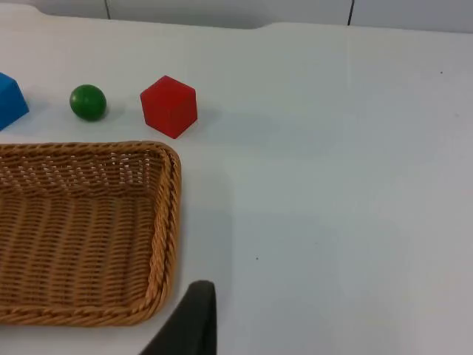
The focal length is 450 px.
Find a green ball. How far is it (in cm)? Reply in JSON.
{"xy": [87, 102], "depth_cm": 55.1}
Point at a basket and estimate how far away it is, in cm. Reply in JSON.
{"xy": [166, 222], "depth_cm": 40.2}
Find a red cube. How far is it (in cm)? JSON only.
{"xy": [168, 106], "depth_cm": 52.2}
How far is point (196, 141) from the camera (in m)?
0.552
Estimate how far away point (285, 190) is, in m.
0.498
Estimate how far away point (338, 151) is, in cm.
53.7
